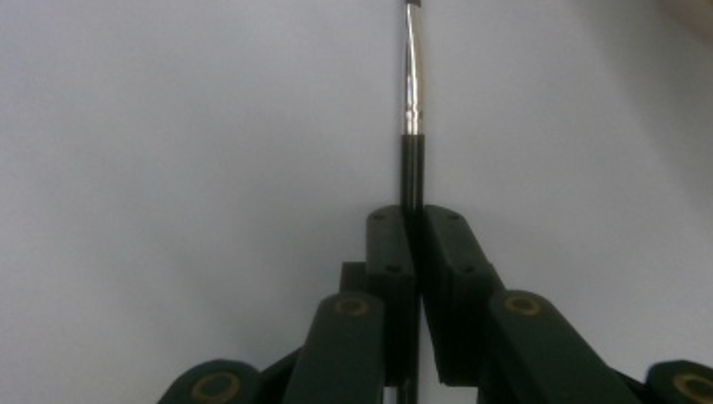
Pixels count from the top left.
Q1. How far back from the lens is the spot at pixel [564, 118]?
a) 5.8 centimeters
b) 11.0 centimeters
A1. b) 11.0 centimeters

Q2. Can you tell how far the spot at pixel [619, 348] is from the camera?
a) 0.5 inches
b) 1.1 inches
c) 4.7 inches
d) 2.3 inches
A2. c) 4.7 inches

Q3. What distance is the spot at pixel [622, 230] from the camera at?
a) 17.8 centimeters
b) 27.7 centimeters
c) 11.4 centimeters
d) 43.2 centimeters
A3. c) 11.4 centimeters

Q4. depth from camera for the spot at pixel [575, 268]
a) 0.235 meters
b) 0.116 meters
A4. b) 0.116 meters

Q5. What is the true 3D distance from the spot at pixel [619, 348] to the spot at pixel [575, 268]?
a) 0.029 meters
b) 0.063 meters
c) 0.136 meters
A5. a) 0.029 meters

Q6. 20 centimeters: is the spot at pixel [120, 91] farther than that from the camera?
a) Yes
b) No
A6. b) No

